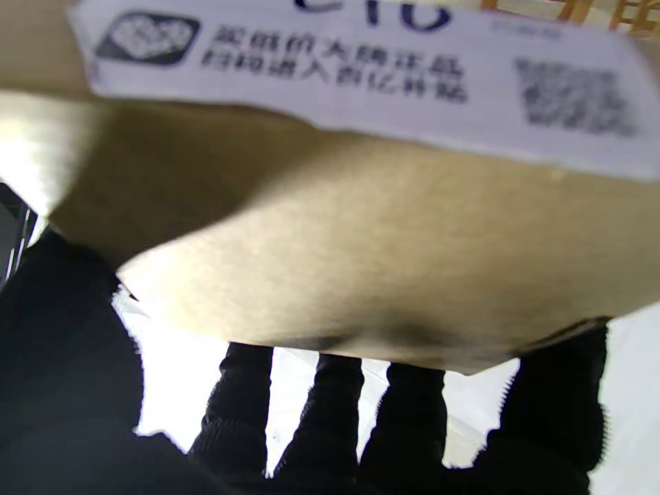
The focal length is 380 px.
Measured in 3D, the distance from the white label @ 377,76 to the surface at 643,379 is fifty-seven centimetres.
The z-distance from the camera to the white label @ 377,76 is five centimetres.
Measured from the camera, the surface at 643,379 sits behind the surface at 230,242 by thirty-nine centimetres.
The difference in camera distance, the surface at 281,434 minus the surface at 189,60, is fifty-three centimetres.
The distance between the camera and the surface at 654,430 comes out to forty-five centimetres.
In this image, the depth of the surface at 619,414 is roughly forty-five centimetres.
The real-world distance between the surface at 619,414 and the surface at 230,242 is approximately fifty-six centimetres.
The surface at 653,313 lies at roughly forty-six centimetres from the camera.
